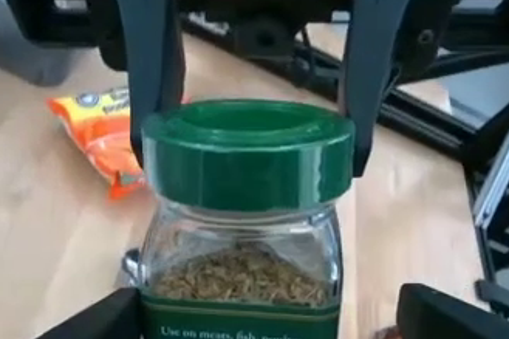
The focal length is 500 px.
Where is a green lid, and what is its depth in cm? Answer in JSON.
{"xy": [248, 155], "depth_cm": 8.4}
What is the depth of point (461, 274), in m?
0.59
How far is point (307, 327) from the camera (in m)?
0.09
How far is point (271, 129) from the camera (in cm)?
9.4
